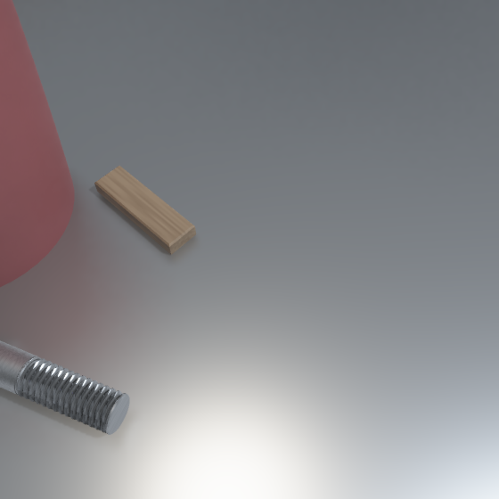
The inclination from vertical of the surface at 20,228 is 4 degrees.
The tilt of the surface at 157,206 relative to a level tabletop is 0 degrees.
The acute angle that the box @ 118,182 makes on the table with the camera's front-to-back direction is 46 degrees.
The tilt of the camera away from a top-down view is 34 degrees.
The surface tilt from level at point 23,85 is 88 degrees.
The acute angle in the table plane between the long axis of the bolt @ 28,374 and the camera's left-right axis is 22 degrees.
